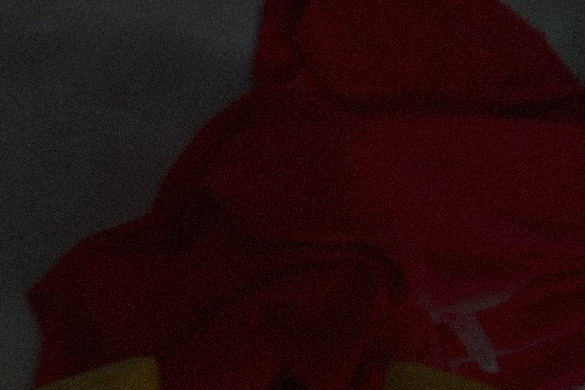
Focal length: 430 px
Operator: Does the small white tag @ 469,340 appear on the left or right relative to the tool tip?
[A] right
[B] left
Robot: [A]
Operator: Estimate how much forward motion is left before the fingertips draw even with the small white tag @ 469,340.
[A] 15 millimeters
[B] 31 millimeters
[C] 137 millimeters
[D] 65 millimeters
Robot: [D]
